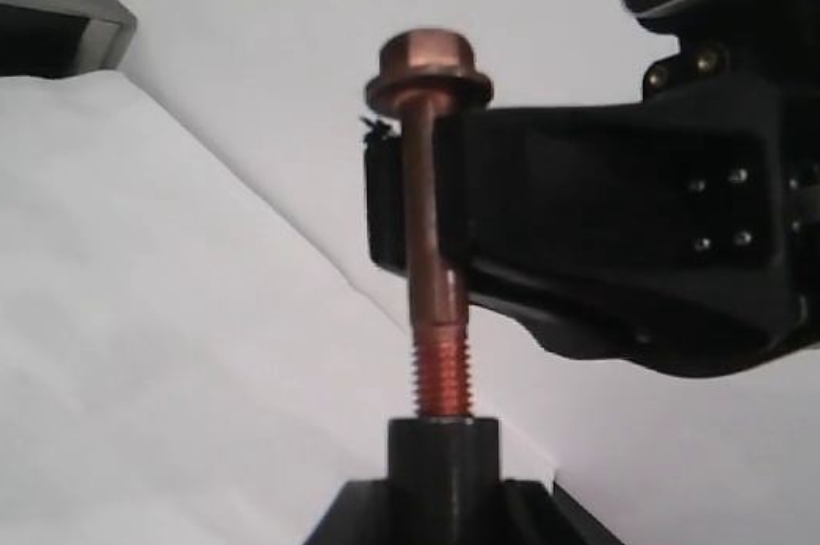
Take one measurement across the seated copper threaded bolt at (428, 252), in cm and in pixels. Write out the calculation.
Physical span ≈ 5.7 cm
Edges: (428, 28), (428, 415)
Apparent span = 415 − 28 = 387 px
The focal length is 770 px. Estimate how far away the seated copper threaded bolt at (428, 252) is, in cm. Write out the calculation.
Distance = focal length × physical span ÷ apparent span = 770 × 5.7 ÷ 387 = 11.3 cm
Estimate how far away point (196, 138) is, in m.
0.790
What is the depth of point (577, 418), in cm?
73.8
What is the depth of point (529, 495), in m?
0.107
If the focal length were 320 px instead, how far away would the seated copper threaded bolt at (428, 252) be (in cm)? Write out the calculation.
Distance = focal length × physical span ÷ apparent span = 320 × 5.7 ÷ 387 = 4.7 cm
